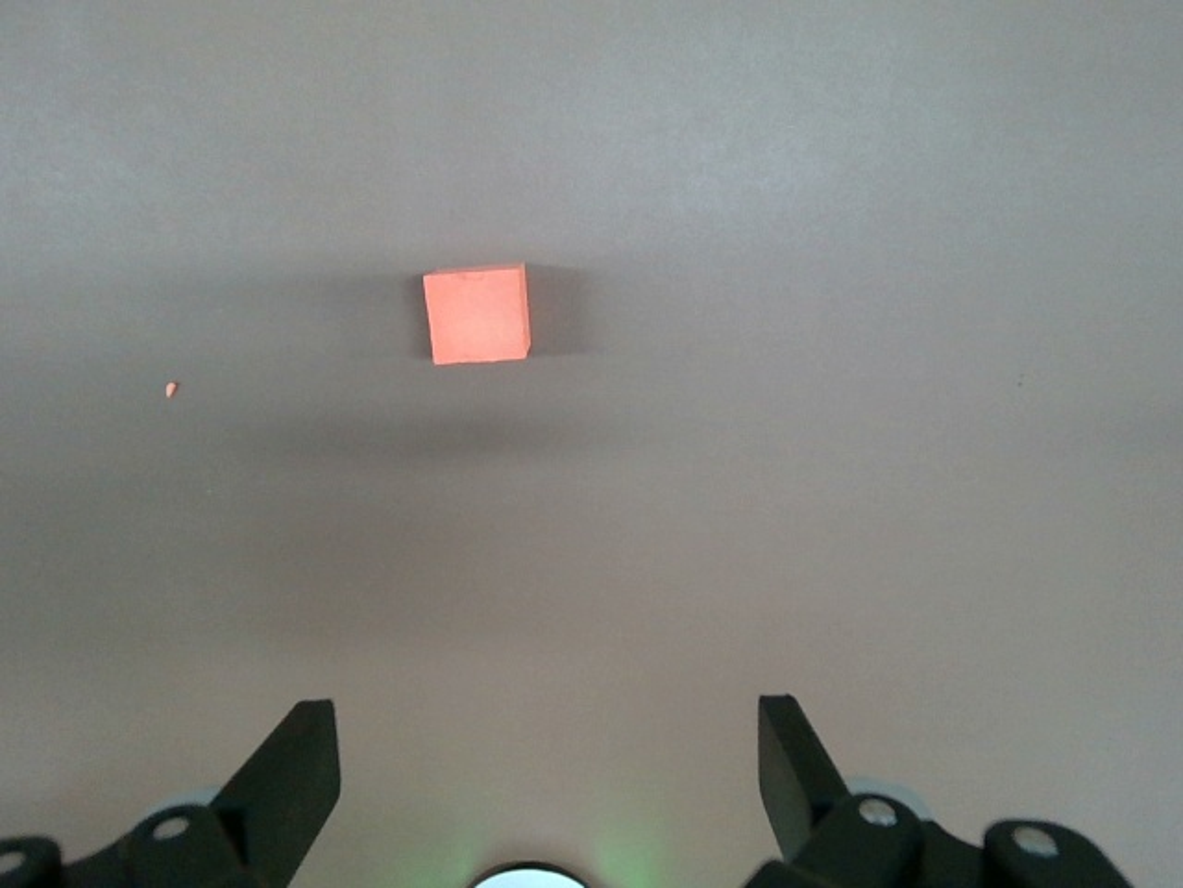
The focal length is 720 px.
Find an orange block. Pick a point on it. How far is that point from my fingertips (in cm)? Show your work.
Where the fingertips would meet: pixel (549, 707), depth ≈ 16.4 cm
Orange block: pixel (477, 313), depth ≈ 46.8 cm
Ahead = object depth - fingertip depth = 46.8 - 16.4 = 30.4 cm
Right of the fingertips ≈ -6.7 cm
Down from the fingertips ≈ -14.7 cm
Distance = √(ahead² + right² + down²) = √(30.4² + (-6.7)² + (-14.7)²) = 34.4 cm
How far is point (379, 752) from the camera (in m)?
0.66
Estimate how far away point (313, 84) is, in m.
0.48
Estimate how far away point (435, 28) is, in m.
0.47
